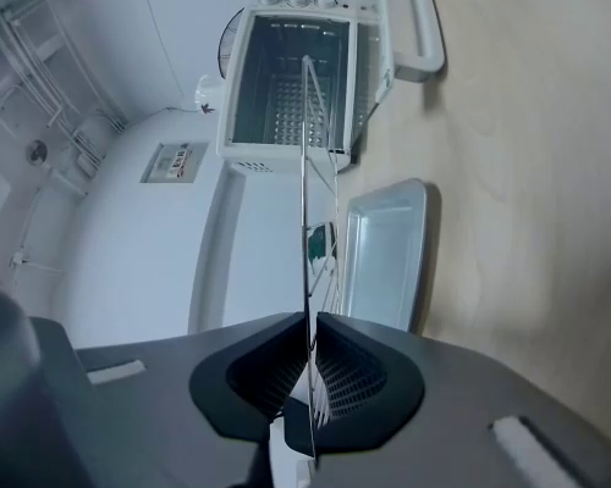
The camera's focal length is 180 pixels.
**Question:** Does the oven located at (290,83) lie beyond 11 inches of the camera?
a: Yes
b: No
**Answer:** a

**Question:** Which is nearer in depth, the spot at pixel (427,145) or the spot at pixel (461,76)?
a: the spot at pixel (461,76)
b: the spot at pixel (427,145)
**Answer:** a

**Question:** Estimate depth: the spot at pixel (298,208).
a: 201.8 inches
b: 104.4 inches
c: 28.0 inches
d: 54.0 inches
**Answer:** d

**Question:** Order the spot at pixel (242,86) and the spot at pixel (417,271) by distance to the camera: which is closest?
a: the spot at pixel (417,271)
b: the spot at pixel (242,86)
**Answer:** a

